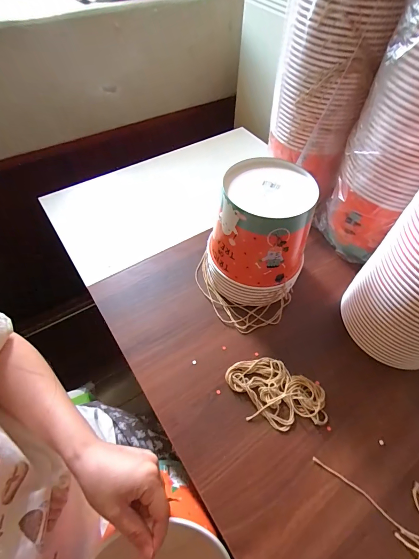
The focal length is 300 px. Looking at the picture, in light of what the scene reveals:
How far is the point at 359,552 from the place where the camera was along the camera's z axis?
329mm

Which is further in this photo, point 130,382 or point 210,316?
point 130,382

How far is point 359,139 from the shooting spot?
448 mm

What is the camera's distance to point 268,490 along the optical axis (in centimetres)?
36.1

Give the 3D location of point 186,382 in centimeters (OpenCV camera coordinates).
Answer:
(-3.3, 14.9, 43.2)

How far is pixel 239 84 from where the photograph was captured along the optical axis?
107.5cm

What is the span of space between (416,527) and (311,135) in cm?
56.2

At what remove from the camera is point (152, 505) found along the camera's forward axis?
0.936 feet

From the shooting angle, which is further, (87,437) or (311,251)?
(311,251)

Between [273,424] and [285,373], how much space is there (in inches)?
2.79

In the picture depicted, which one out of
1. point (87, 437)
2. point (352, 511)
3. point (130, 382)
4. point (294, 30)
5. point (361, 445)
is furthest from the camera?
point (130, 382)

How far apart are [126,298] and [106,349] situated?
0.993m

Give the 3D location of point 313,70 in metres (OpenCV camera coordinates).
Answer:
(0.162, -0.326, 0.464)

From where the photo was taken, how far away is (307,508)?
0.350 meters

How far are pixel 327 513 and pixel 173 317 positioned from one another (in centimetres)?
32.3

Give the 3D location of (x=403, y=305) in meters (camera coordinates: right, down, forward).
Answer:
(0.267, 0.036, 0.410)

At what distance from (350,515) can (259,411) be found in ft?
0.485

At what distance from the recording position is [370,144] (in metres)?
0.427

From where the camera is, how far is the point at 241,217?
0.386 meters

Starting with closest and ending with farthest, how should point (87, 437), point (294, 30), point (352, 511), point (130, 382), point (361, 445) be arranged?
point (87, 437), point (352, 511), point (361, 445), point (294, 30), point (130, 382)

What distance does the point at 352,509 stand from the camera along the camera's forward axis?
0.351m

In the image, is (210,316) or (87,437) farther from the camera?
(210,316)

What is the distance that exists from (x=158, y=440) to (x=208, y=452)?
0.389ft
